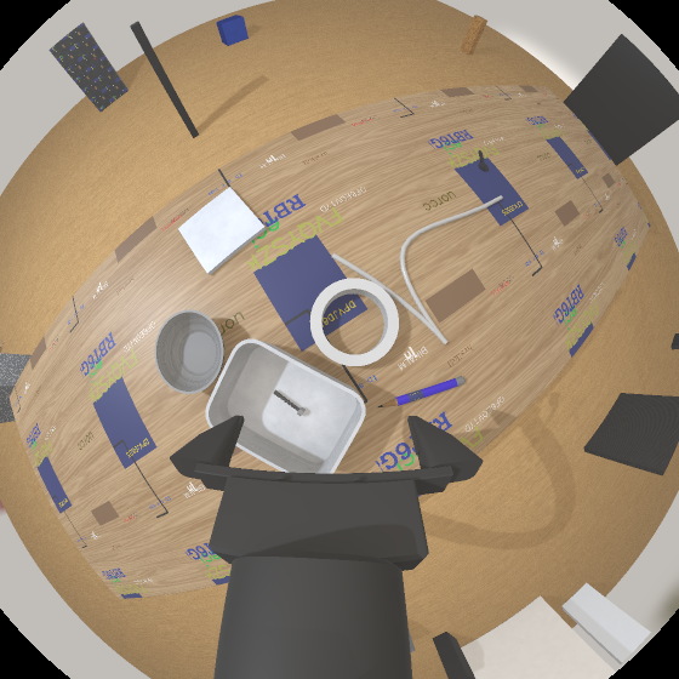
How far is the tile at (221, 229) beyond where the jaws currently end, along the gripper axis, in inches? 9.6 in
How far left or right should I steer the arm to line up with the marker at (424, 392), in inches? right: 4.4 in
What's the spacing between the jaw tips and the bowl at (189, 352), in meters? 0.248 m
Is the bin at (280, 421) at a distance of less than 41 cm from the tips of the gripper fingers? yes
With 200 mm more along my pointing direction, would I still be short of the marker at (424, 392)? no
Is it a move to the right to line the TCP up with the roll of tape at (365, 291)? yes
